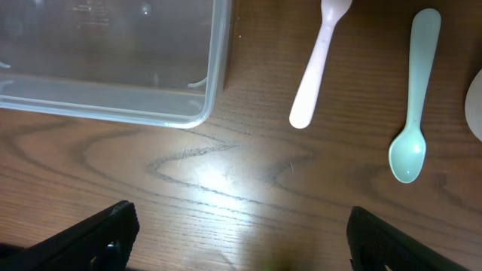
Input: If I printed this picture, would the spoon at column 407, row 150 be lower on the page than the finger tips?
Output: no
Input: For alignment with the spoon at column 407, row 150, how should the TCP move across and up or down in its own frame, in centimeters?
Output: right: 16, down: 4
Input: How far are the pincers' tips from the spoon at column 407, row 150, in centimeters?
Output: 22
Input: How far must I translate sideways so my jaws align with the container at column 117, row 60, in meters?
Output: left: 0.13
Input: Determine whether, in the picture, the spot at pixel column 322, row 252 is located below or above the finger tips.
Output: below
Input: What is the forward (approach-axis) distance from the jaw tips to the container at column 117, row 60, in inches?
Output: 8
